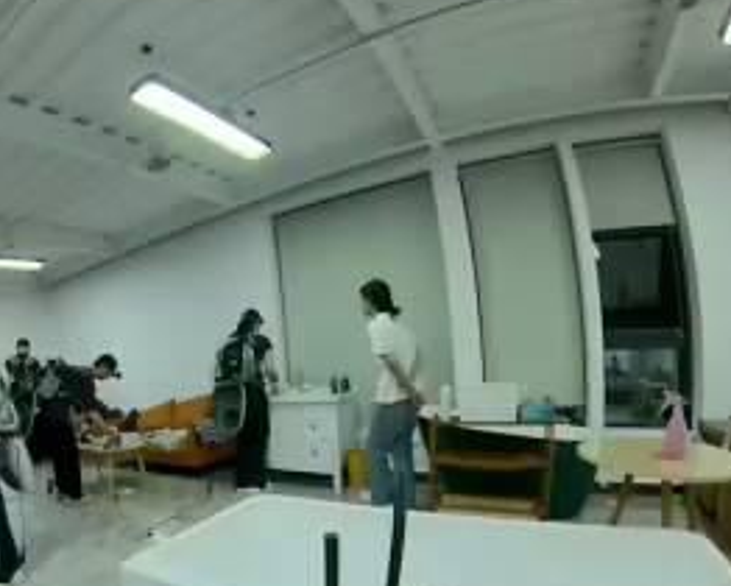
the surface at (x=347, y=224) range from camera: 4.00 m
range to the surface at (x=149, y=453): 3.40 m
the surface at (x=411, y=79)/the surface at (x=539, y=288) closer to camera: the surface at (x=411, y=79)
measured distance the surface at (x=149, y=453) to the surface at (x=539, y=288): 3.64 m
the surface at (x=107, y=503) depth from viewpoint: 2.48 m
